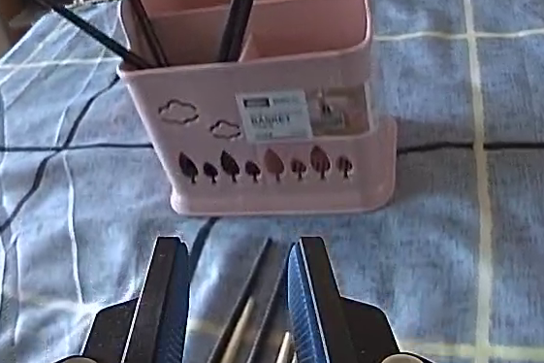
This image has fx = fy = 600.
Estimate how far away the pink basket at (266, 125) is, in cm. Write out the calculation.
Real span ~ 14.0 cm
Edge pixels: (135, 105), (375, 68)
Span in pixels = sqrt((375 - 135)**2 + (105 - 68)**2) = 243 px
Depth = focal length * real span / span in pixels = 600 * 14.0 / 243 = 34.6 cm
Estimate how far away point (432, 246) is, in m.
0.309
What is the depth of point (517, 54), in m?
0.442
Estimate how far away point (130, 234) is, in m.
0.378
